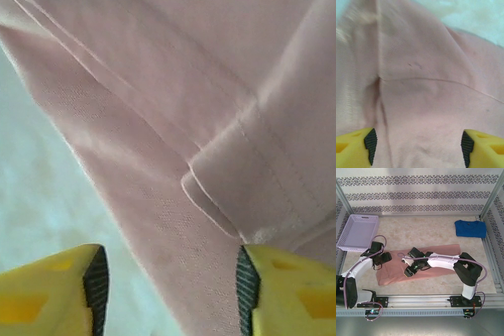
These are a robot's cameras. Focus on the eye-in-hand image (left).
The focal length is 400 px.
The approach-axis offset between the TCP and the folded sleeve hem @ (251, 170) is 1 inch.
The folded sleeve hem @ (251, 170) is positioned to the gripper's right.
